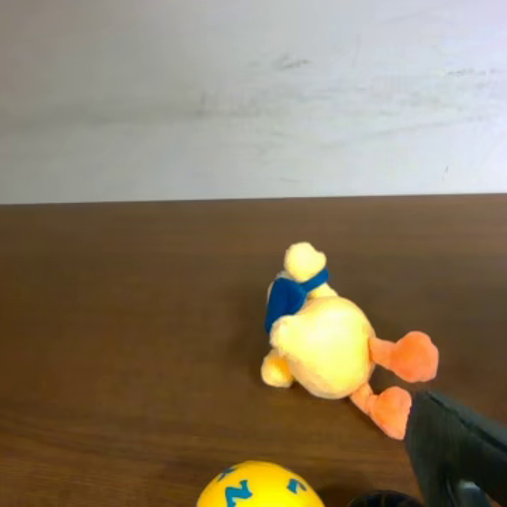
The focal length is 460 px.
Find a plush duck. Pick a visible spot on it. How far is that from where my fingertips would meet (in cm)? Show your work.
Where the fingertips would meet: at (190, 416), depth ≈ 9.5 cm
Plush duck: at (326, 354), depth ≈ 28.9 cm
Ahead = object depth - fingertip depth = 28.9 - 9.5 = 19.4 cm
Right of the fingertips ≈ 8.4 cm
Down from the fingertips ≈ 2.9 cm
Straight-line distance = sqrt(ahead^2 + right^2 + down^2) = sqrt(19.4^2 + 8.4^2 + 2.9^2) = 21.3 cm
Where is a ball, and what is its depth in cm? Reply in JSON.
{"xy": [257, 485], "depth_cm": 19.9}
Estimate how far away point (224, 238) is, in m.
0.543
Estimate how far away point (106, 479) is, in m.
0.282
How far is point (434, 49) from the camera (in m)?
0.501
